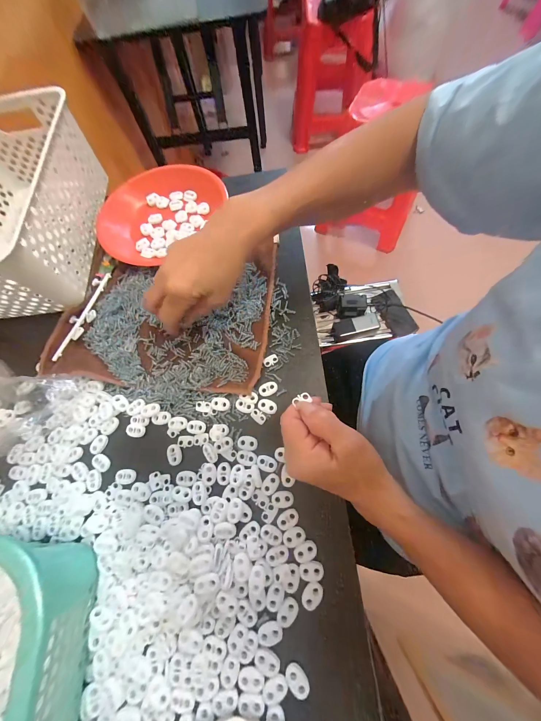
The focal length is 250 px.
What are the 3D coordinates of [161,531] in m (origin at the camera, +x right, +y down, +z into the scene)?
(-0.110, 0.173, 0.251)

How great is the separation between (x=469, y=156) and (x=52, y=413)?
1.645 ft

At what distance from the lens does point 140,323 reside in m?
0.337

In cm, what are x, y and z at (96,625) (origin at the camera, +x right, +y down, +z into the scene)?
(-15.8, 24.1, 22.6)

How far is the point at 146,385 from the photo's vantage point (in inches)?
11.96

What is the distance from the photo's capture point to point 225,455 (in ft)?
0.905

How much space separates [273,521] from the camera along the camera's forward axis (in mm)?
252

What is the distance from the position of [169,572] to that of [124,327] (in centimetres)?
28.4

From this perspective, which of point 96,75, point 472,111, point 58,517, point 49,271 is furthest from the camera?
point 96,75

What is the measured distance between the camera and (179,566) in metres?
0.233

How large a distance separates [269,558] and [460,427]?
0.715ft

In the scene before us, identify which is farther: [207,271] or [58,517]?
[58,517]

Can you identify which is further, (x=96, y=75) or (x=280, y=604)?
(x=96, y=75)

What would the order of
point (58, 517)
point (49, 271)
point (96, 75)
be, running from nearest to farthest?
1. point (58, 517)
2. point (49, 271)
3. point (96, 75)

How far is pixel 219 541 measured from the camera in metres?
0.245

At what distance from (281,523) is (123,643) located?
0.562 ft

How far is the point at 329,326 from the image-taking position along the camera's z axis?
0.806 metres

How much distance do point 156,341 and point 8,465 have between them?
221 millimetres

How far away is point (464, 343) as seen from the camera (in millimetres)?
224

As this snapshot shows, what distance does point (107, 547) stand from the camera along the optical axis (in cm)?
24.5

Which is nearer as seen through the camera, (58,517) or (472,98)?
(472,98)

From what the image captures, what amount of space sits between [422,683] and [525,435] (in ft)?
2.518

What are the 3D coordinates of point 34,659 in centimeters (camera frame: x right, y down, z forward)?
(-16.1, 20.5, 17.0)
